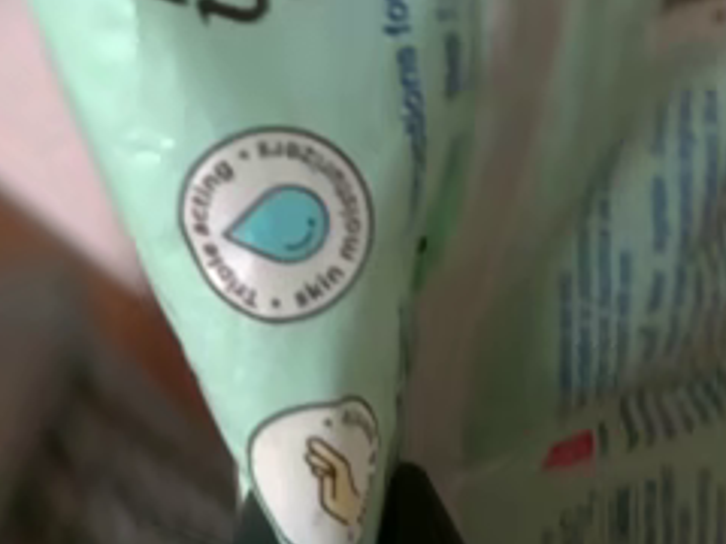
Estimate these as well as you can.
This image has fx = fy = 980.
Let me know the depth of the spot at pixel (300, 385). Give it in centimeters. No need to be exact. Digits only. 8
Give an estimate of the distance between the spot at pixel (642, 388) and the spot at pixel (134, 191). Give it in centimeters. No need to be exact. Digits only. 8
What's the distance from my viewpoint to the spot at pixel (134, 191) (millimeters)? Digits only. 80
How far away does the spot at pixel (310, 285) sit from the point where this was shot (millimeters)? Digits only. 80
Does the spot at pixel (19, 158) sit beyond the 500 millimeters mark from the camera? Yep.
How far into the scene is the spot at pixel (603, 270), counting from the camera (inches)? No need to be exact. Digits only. 5
